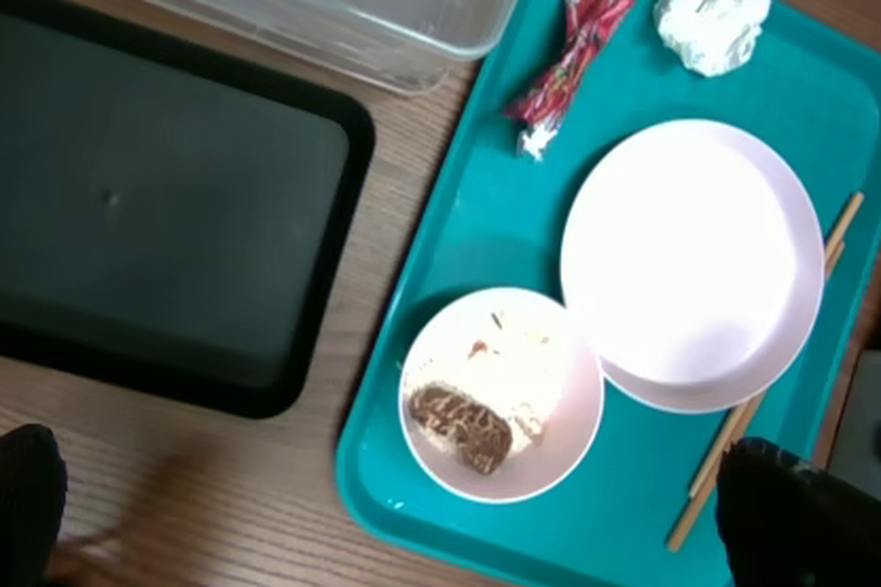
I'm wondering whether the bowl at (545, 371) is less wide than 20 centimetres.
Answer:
yes
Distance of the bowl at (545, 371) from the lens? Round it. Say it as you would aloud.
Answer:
forty-one centimetres
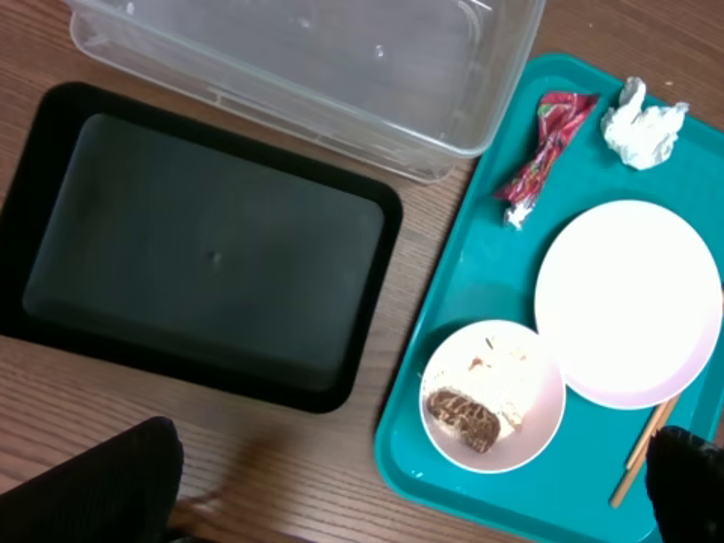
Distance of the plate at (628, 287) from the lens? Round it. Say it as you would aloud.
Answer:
forty-five centimetres
